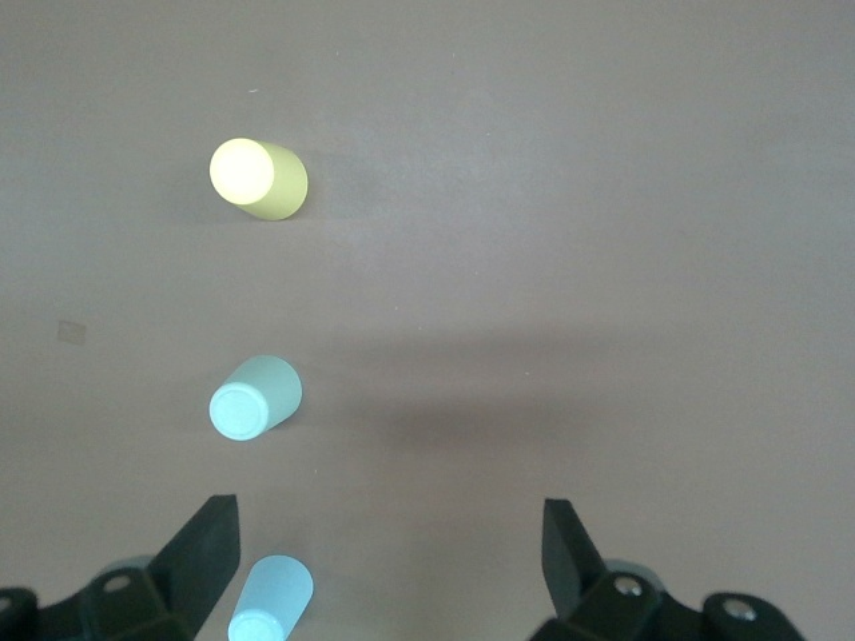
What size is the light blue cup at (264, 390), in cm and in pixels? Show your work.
Real size ~ 9.7 cm
Endpoints: (214, 424), (294, 371)
Size in pixels = sqrt((294 - 214)**2 + (424 - 371)**2) = 96 px
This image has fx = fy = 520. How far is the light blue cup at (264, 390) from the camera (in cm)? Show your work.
Distance from the camera = focal length * real size / size in pixels = 520 * 9.7 / 96 = 52.5 cm
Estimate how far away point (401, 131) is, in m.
0.52
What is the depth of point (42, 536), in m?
0.59
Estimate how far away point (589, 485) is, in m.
0.57
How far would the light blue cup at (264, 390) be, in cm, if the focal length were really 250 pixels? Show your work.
Distance from the camera = focal length * real size / size in pixels = 250 * 9.7 / 96 = 25.3 cm
